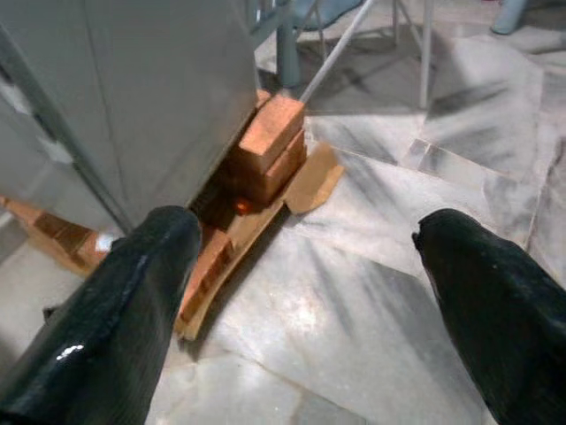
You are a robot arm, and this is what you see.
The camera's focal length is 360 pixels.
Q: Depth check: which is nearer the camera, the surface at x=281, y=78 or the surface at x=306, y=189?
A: Looks like the surface at x=306, y=189.
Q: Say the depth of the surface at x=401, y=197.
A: Depth: 93.2 centimetres.
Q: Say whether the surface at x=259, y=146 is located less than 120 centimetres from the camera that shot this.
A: yep
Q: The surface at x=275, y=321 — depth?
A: Around 75.5 centimetres.
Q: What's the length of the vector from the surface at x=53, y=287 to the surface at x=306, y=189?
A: Straight line: 63.6 centimetres.
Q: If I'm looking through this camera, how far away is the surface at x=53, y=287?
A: The camera is 82.3 centimetres from the surface at x=53, y=287.
